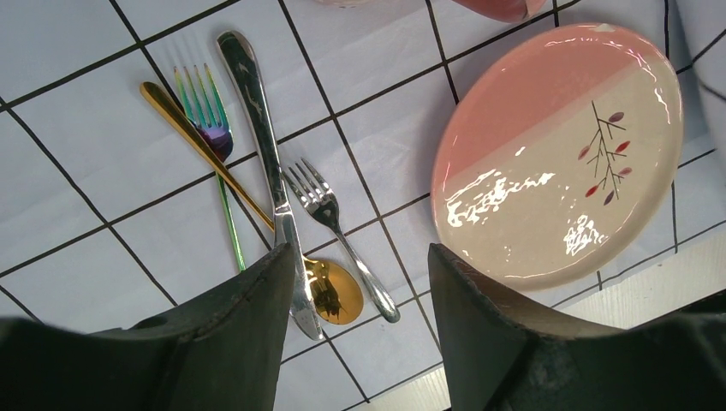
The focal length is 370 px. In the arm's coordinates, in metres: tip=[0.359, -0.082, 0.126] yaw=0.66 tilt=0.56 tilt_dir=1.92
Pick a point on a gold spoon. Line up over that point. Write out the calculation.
Gold spoon: pixel (334, 286)
Spot straight below the gripper: (331, 176)
Gap right in the image ≈ -0.001 m
Gap up in the image ≈ -0.089 m
Image right, in the arm's axes = (cos(yaw), sin(yaw)) = (cos(0.66), sin(0.66)) = (0.790, 0.613)
Image up, in the arm's axes = (-sin(yaw), cos(yaw)) = (-0.613, 0.790)
Move = gap right * image right + gap up * image up = -0.001 * (0.790, 0.613) + (-0.089) * (-0.613, 0.790) = (0.054, -0.071) m
Target = tip + move = (0.359, -0.082) + (0.054, -0.071) = (0.413, -0.153) m
Length of the move = sqrt(0.054^2 + (-0.071)^2) = 0.089 m
Already lined up (within 0.02 m)? 0.089 >= 0.02, so no
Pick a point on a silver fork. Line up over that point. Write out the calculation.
Silver fork: pixel (318, 200)
Spot straight below the gripper: (331, 176)
Gap right in the image ≈ -0.009 m
Gap up in the image ≈ -0.017 m
Image right, in the arm's axes = (cos(yaw), sin(yaw)) = (cos(0.66), sin(0.66)) = (0.790, 0.613)
Image up, in the arm's axes = (-sin(yaw), cos(yaw)) = (-0.613, 0.790)
Move = gap right * image right + gap up * image up = -0.009 * (0.790, 0.613) + (-0.017) * (-0.613, 0.790) = (0.003, -0.019) m
Target = tip + move = (0.359, -0.082) + (0.003, -0.019) = (0.362, -0.101) m
Length of the move = sqrt(0.003^2 + (-0.019)^2) = 0.019 m
Already lined up (within 0.02 m)? 0.019 < 0.02, so yes
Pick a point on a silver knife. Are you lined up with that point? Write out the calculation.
Silver knife: pixel (233, 44)
Spot straight below the gripper: (331, 176)
Gap right in the image ≈ -0.054 m
Gap up in the image ≈ 0.084 m
Image right, in the arm's axes = (cos(yaw), sin(yaw)) = (cos(0.66), sin(0.66)) = (0.790, 0.613)
Image up, in the arm's axes = (-sin(yaw), cos(yaw)) = (-0.613, 0.790)
Move = gap right * image right + gap up * image up = -0.054 * (0.790, 0.613) + 0.084 * (-0.613, 0.790) = (-0.094, 0.033) m
Target = tip + move = (0.359, -0.082) + (-0.094, 0.033) = (0.265, -0.049) m
Length of the move = sqrt((-0.094)^2 + 0.033^2) = 0.100 m
Lined up (within 0.02 m)? 0.100 >= 0.02, so no
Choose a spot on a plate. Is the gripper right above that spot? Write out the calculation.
Plate: pixel (558, 154)
Spot straight below the gripper: (331, 176)
Gap right in the image ≈ 0.172 m
Gap up in the image ≈ 0.008 m
Image right, in the arm's axes = (cos(yaw), sin(yaw)) = (cos(0.66), sin(0.66)) = (0.790, 0.613)
Image up, in the arm's axes = (-sin(yaw), cos(yaw)) = (-0.613, 0.790)
Move = gap right * image right + gap up * image up = 0.172 * (0.790, 0.613) + 0.008 * (-0.613, 0.790) = (0.131, 0.112) m
Target = tip + move = (0.359, -0.082) + (0.131, 0.112) = (0.490, 0.030) m
Length of the move = sqrt(0.131^2 + 0.112^2) = 0.172 m
Lined up (within 0.02 m)? 0.172 >= 0.02, so no
